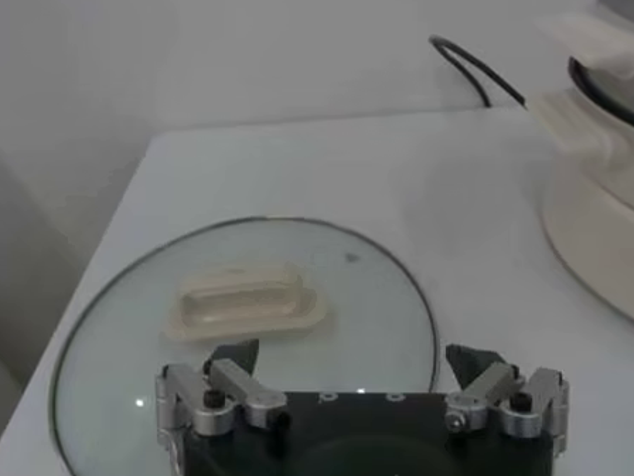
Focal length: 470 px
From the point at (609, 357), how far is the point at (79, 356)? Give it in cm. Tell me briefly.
38.9 cm or so.
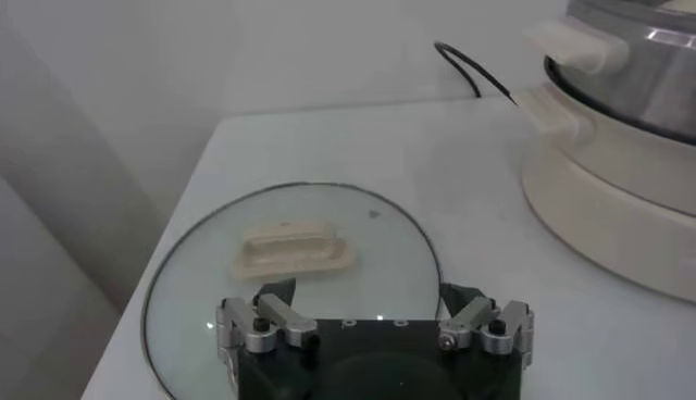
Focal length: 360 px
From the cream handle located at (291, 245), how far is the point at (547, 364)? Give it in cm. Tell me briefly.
23.1 cm or so.
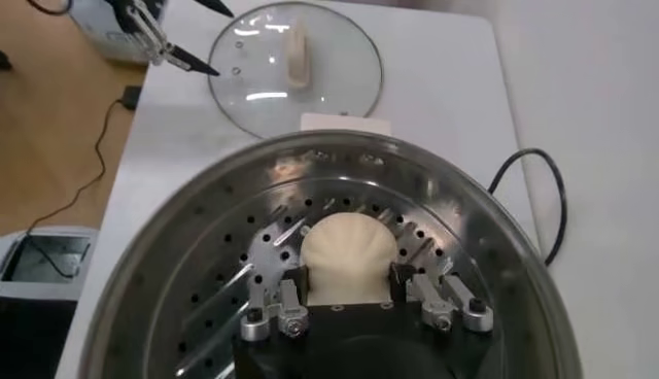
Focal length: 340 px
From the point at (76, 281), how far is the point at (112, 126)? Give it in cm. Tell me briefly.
67.8 cm or so.
